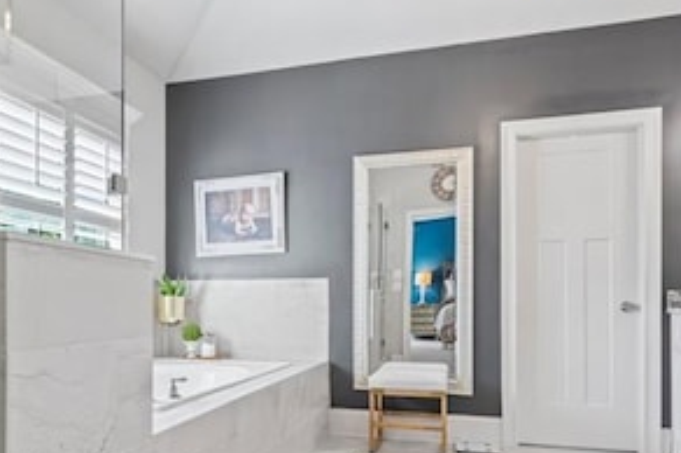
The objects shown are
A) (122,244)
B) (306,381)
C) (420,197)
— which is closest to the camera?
(122,244)

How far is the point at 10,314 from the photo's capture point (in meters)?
1.08

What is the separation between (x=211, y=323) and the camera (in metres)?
4.12

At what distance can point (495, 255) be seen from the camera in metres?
3.91

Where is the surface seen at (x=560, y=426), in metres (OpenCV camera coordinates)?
(1.32, 1.25, 3.77)

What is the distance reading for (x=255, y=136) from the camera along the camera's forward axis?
4.32 metres

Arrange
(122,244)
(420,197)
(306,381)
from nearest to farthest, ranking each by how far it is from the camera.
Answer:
(122,244)
(306,381)
(420,197)

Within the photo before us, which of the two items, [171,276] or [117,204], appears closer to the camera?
[117,204]

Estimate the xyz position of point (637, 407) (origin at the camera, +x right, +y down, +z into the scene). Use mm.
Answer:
(1695, 1084, 3667)

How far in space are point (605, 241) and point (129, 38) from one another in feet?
10.4

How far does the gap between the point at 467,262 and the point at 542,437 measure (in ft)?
3.85

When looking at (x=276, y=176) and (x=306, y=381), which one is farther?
(x=276, y=176)

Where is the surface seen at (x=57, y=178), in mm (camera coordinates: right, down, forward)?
(-886, -144, 1784)

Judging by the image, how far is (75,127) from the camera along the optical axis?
213 centimetres

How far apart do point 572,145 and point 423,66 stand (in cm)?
105

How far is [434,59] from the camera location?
4.17 metres

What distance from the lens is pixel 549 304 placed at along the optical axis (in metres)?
3.89

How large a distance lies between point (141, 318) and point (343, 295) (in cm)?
253

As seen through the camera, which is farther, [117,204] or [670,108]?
[670,108]

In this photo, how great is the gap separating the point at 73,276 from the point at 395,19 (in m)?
3.21

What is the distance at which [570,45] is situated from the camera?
405cm

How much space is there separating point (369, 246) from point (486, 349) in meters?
0.98

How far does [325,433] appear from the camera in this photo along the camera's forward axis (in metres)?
3.83
